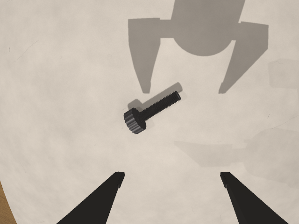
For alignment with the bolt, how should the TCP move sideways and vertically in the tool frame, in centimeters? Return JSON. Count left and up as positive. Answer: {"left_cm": 3.8, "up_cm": 2.4}
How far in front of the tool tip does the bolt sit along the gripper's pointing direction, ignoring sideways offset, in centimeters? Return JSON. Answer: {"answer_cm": 7.7}
